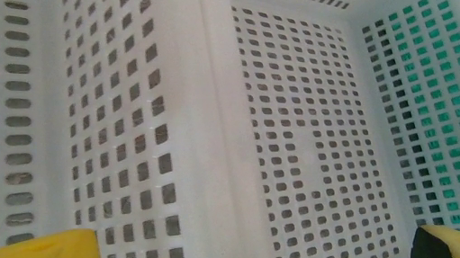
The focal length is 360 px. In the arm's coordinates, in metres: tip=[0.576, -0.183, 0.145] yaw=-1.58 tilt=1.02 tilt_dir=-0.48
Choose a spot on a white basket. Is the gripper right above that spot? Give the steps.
White basket: at (110, 115)
Spot straight below the gripper: (220, 248)
Error right in the image ≈ -0.028 m
Error up in the image ≈ 0.053 m
Image right, in the arm's axes = (cos(yaw), sin(yaw)) = (cos(-1.58), sin(-1.58)) = (-0.009, -1.000)
Image up, in the arm's axes = (-sin(yaw), cos(yaw)) = (1.000, -0.009)
Move = error right × image right + error up × image up = -0.028 × (-0.009, -1.000) + 0.053 × (1.000, -0.009) = (0.053, 0.028) m
Goal = tip + move = (0.576, -0.183) + (0.053, 0.028) = (0.629, -0.155) m
Length of the move = √(0.053² + 0.028²) = 0.060 m
Lined up (within 0.02 m)? 0.060 ≥ 0.02, so no
